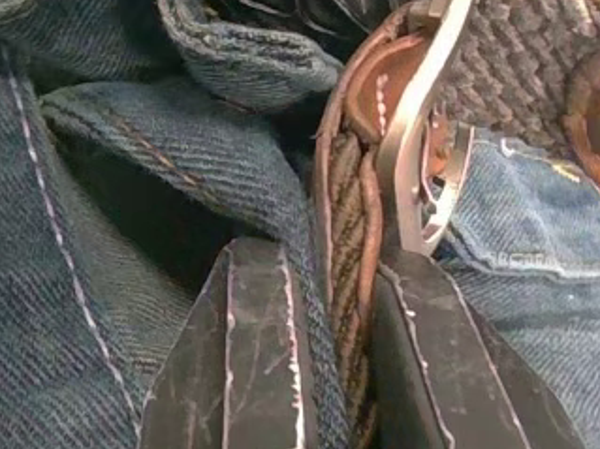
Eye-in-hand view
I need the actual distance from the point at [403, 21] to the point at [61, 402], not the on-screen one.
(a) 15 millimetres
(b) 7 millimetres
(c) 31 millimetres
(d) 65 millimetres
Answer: (d) 65 millimetres
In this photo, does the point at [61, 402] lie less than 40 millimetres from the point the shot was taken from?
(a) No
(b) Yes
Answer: (a) No
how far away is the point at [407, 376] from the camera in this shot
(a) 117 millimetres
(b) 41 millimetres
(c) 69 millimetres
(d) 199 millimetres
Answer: (c) 69 millimetres
